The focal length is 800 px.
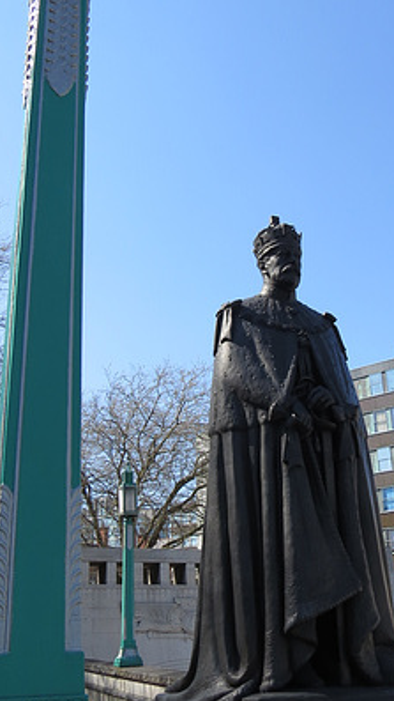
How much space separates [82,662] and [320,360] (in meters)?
2.75

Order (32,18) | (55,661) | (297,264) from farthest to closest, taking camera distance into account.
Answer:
1. (297,264)
2. (32,18)
3. (55,661)

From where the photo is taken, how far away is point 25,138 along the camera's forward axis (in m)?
3.59

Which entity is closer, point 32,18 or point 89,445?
point 32,18

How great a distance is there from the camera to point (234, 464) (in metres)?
4.86

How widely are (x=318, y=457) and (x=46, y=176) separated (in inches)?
97.4

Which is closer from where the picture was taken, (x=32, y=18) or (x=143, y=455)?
(x=32, y=18)

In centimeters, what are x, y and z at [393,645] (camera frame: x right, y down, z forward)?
(117, 176, 487)

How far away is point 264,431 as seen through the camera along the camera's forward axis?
15.8ft

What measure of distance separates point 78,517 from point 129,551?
12725 millimetres

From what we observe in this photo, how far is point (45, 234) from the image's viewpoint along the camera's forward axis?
3.40 meters

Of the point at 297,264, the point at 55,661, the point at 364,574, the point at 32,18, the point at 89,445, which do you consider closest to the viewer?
the point at 55,661

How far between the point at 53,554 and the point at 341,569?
79.9 inches

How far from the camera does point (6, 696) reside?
2834 millimetres

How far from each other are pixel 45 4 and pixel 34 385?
1.90 metres

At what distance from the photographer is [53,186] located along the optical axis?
3.49m

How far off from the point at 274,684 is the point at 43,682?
1747 mm

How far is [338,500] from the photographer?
4.90 meters

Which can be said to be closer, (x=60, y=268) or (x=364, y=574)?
(x=60, y=268)

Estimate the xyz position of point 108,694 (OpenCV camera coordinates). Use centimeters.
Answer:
(-125, 487, 1156)

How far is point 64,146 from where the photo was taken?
3589 mm

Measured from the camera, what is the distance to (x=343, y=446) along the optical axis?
16.4 feet

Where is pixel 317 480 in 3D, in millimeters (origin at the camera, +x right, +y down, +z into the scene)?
(712, 768, 4791)
